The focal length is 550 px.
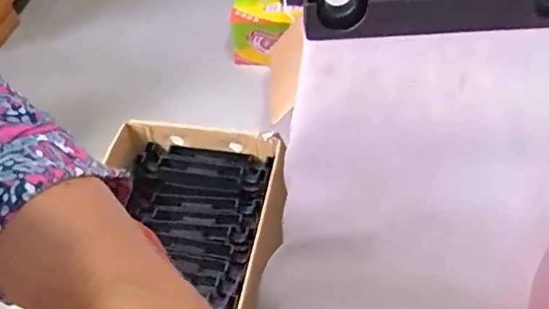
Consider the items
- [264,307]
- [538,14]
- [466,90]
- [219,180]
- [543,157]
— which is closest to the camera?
[264,307]

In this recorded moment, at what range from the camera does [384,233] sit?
0.270 metres

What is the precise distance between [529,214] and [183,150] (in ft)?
2.078

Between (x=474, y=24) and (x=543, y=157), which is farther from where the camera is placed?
(x=474, y=24)

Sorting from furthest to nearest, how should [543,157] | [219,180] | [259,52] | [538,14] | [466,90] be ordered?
[259,52]
[219,180]
[538,14]
[466,90]
[543,157]

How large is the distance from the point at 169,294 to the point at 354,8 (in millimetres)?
258

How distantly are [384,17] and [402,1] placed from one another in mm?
17

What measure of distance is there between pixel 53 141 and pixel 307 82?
164mm

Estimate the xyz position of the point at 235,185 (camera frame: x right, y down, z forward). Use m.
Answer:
(-0.060, 0.047, 0.832)

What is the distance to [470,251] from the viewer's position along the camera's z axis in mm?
260

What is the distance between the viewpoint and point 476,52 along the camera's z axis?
0.379 metres

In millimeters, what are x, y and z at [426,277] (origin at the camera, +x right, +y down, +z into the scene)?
(72, 58, 258)

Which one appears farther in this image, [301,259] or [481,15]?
[481,15]

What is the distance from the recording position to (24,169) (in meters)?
0.220

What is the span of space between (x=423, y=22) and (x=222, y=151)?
50.4 cm

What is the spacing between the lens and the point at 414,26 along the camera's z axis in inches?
15.01

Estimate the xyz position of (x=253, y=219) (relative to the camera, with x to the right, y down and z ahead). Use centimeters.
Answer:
(-3.1, 9.8, 82.5)

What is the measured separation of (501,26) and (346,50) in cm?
11.8

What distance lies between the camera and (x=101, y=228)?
207mm

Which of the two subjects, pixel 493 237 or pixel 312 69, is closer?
pixel 493 237

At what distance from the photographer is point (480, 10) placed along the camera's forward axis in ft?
1.243

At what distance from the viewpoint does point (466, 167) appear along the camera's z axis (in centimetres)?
29.7

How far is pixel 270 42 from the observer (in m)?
1.164
